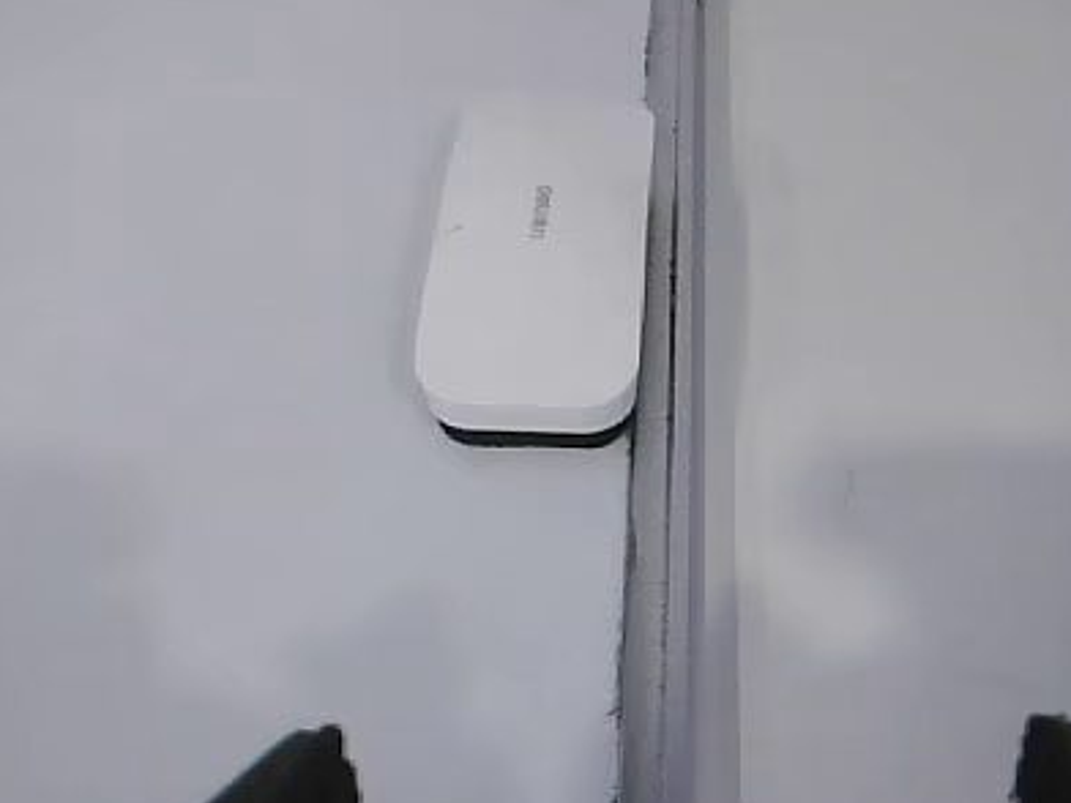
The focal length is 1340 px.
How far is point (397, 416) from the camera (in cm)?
38.4
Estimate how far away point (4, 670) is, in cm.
33.3
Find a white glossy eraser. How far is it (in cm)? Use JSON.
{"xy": [531, 320], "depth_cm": 37.0}
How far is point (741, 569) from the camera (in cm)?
36.2
